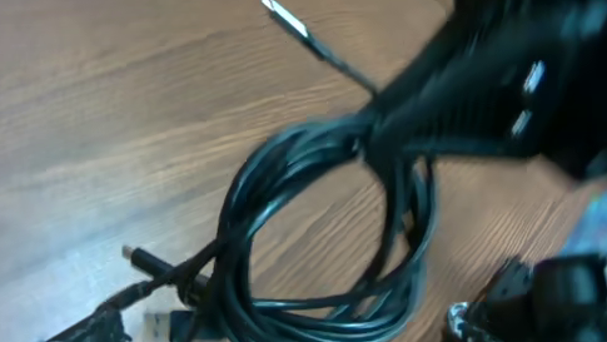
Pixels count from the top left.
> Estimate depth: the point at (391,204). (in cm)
Approximately 17.9 cm
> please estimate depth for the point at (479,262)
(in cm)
Approximately 57.8 cm
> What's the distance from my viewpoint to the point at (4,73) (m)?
Approximately 0.386 m
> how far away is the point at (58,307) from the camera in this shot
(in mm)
Approximately 310 mm
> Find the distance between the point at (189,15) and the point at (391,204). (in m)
Approximately 0.473 m
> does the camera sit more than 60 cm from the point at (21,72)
No
